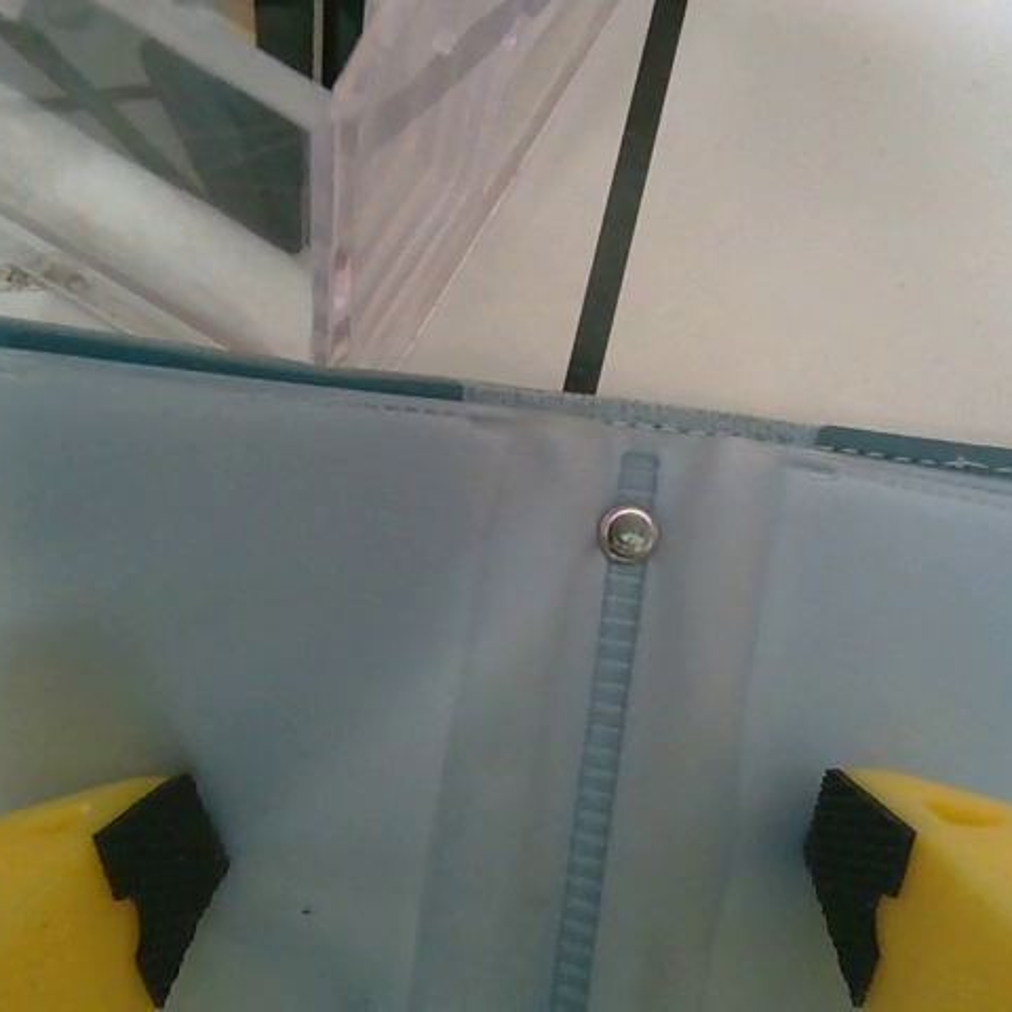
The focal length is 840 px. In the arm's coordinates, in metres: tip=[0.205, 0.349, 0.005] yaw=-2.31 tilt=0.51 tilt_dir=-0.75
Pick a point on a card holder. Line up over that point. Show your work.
Card holder: pixel (336, 696)
Spot straight below the gripper: (500, 816)
Gap right in the picture ~ -0.018 m
Gap up in the picture ~ 0.015 m
Picture right, in the arm's axes = (cos(yaw), sin(yaw)) = (cos(-2.31), sin(-2.31)) = (-0.674, -0.739)
Picture up, in the arm's axes = (-sin(yaw), cos(yaw)) = (0.739, -0.674)
Move = gap right * picture right + gap up * picture up = -0.018 * (-0.674, -0.739) + 0.015 * (0.739, -0.674) = (0.023, 0.003) m
New position = tip + move = (0.205, 0.349) + (0.023, 0.003) = (0.228, 0.352) m
Length of the move = sqrt(0.023**2 + 0.003**2) = 0.023 m
Lined up before the move (within 0.02 m)? 0.023 >= 0.02, so no
